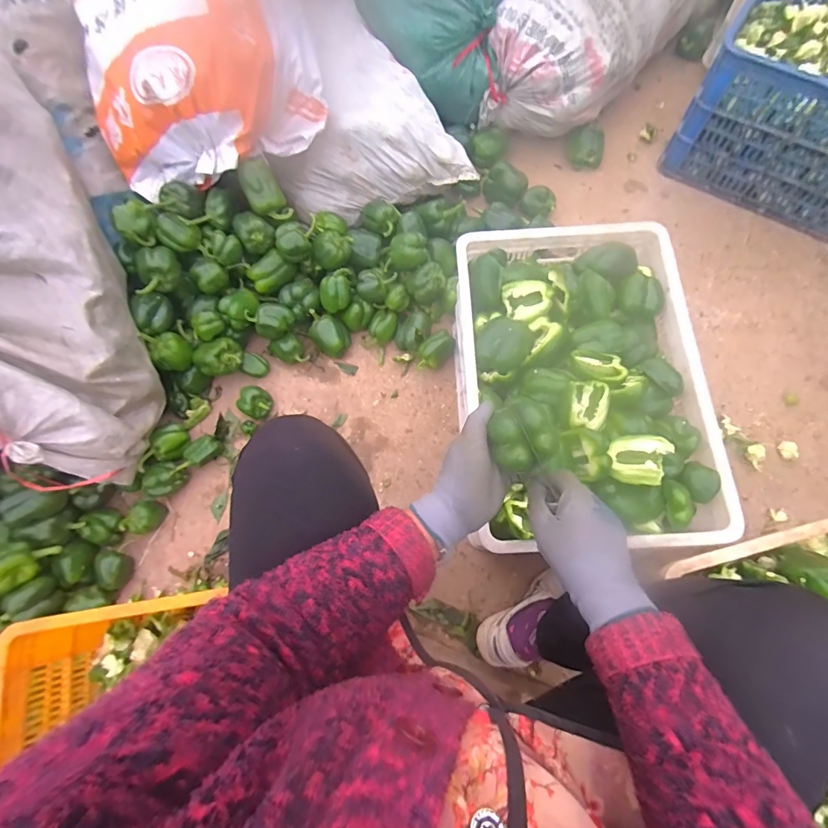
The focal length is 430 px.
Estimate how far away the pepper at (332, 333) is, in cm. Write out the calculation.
Edges: (315, 317), (345, 353)
Physical size: about 10.4 cm
Size in the image = sqrt((345 - 315)^2 + (353 - 317)^2) = 47 px
Depth = focal length * physical size / size in the image = 430 * 10.4 / 47 = 95.1 cm
